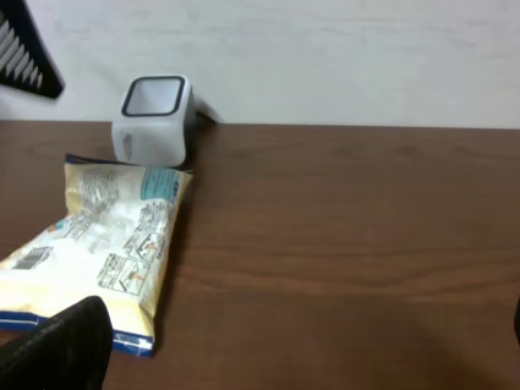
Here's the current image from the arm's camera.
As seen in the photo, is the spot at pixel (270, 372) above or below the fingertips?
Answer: In the photo, the spot at pixel (270, 372) is below the fingertips.
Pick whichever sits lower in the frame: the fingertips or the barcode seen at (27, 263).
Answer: In the frame, the fingertips appear lower than the barcode seen at (27, 263).
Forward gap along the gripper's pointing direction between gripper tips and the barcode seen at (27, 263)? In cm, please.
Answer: Estimated 17.0 centimetres.
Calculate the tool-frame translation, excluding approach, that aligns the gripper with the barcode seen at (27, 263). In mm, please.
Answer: Shift 209 millimetres left and 106 millimetres down.
